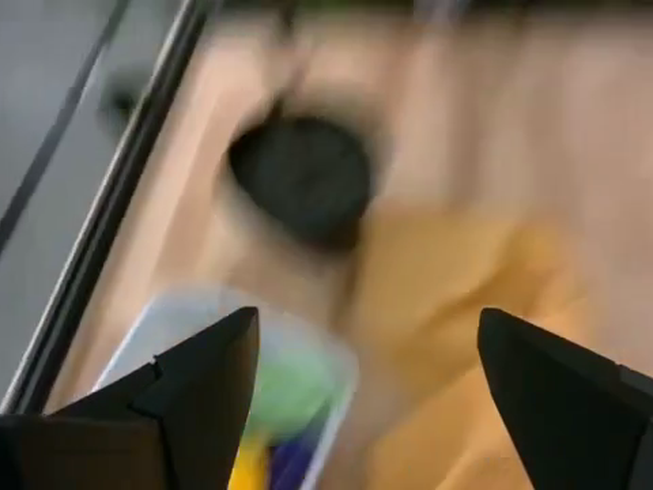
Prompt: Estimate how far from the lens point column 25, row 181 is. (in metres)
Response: 1.786 metres.

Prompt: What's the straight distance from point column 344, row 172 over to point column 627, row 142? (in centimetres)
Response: 31.4 centimetres.

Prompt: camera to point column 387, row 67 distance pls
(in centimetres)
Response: 56.6 centimetres.

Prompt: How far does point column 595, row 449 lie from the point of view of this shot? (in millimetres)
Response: 66 millimetres.

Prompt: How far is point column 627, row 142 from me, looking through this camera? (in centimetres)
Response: 45.8 centimetres.

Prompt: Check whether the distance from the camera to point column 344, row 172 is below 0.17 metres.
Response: No.

